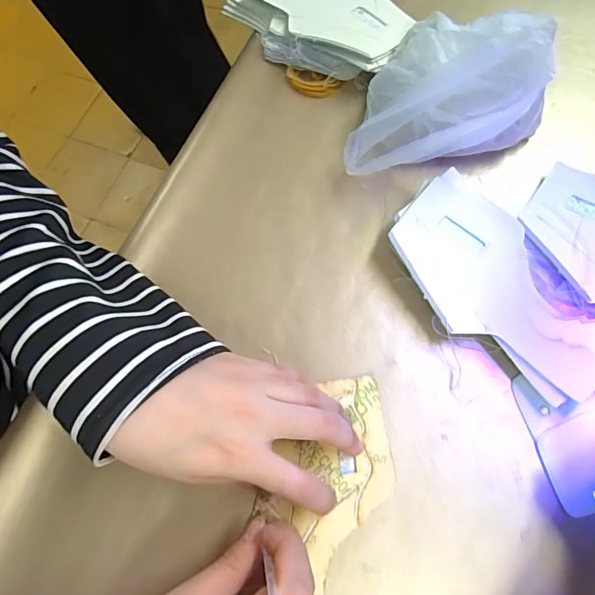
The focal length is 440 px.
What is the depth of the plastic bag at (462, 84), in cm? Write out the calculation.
Endpoints: (346, 171), (554, 21)
Actual size ≈ 18.2 cm
Size in pixels = √((554 - 346)² + (171 - 21)²) = 256 px
Depth = focal length × actual size / size in pixels = 440 × 18.2 / 256 = 31.3 cm
